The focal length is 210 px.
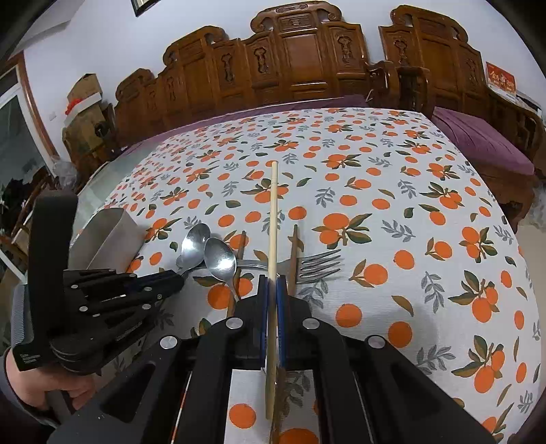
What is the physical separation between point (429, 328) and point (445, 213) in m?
0.14

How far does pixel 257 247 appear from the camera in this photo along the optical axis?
21.5 centimetres

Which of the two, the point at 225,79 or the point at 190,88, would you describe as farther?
the point at 190,88

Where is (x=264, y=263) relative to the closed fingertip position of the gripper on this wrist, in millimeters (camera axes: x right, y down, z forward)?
(-7, -6, 68)

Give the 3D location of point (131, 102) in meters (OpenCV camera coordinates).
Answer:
(-1.211, -1.109, 1.268)

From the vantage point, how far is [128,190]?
1.415ft

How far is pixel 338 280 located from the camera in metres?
0.17

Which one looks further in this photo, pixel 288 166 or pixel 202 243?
pixel 288 166

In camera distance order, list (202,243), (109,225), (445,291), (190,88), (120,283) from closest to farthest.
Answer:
(445,291), (120,283), (202,243), (109,225), (190,88)

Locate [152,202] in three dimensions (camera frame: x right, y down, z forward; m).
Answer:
(-0.222, -0.053, 0.345)

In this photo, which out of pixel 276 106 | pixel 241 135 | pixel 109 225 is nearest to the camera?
pixel 109 225

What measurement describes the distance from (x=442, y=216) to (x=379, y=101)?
679 millimetres

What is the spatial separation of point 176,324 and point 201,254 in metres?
0.08

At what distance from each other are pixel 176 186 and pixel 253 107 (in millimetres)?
986

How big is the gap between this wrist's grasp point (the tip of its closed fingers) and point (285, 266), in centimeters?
6.3

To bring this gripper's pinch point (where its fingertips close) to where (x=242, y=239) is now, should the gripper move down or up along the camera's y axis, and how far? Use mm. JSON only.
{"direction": "up", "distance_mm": 27}

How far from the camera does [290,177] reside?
287 millimetres

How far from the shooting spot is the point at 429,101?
411 millimetres

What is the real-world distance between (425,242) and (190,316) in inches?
9.40

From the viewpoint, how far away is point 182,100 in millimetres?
1184

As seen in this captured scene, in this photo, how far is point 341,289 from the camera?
0.16m

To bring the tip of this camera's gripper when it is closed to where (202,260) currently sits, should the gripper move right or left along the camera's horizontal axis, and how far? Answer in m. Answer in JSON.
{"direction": "left", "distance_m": 0.072}

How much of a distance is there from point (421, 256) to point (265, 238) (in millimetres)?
160

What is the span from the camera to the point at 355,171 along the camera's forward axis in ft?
0.88

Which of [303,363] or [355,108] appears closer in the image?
[303,363]

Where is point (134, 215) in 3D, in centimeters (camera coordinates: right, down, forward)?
(-25.3, -2.8, 33.1)

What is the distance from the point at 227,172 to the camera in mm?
340
